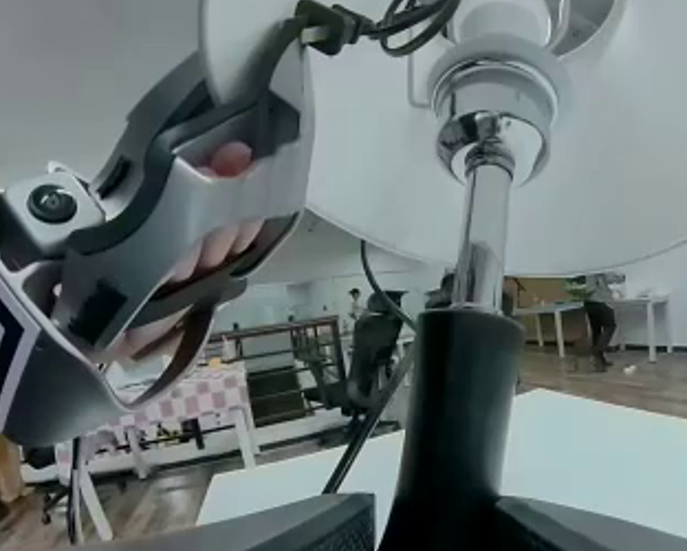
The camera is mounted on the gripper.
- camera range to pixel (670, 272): 113 in.
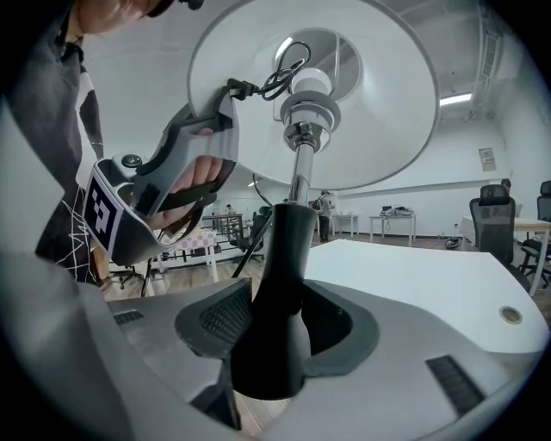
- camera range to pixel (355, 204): 173 in.
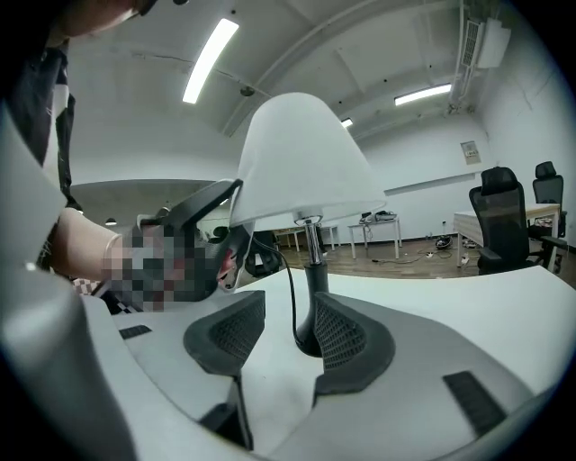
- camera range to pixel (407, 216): 119 in.
